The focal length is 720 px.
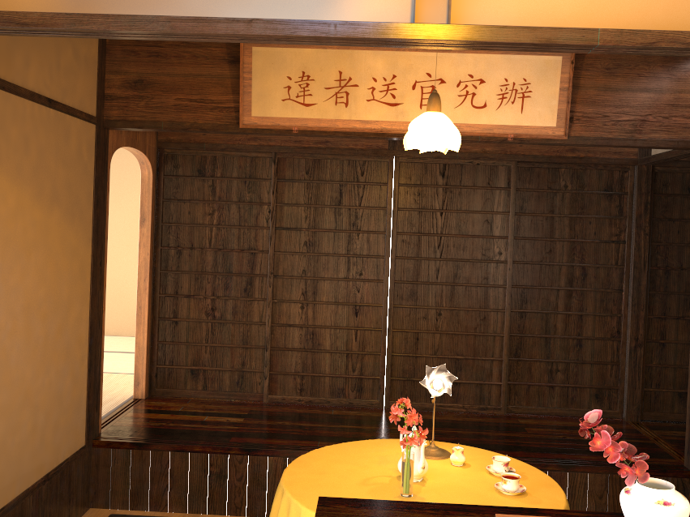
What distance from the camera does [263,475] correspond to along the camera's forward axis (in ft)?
15.1

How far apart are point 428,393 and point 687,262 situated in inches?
90.0

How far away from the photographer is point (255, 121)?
450 centimetres

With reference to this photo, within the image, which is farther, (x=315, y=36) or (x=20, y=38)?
(x=20, y=38)

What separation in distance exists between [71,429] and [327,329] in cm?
212

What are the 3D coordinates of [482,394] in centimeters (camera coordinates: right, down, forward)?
(108, 107, 572)

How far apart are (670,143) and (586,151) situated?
3.87 ft

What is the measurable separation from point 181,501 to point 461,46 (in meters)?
3.57

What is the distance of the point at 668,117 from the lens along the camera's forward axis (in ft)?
14.5

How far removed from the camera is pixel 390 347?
18.7 ft

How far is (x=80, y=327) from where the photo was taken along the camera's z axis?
437 centimetres

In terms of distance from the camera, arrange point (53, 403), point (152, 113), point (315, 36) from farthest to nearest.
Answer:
point (152, 113), point (53, 403), point (315, 36)

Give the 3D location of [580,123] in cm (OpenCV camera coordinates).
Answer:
(146, -84, 445)

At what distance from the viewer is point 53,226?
155 inches

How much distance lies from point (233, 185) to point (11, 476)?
2838 millimetres

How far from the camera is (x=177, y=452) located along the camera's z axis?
182 inches

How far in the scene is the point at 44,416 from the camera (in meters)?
3.94

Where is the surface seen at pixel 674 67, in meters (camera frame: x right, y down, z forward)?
(2.03, -1.18, 4.41)

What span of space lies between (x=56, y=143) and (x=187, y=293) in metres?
2.14

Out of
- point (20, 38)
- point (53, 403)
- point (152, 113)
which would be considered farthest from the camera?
point (152, 113)

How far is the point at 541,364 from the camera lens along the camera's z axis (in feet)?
18.8

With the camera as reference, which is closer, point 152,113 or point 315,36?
point 315,36
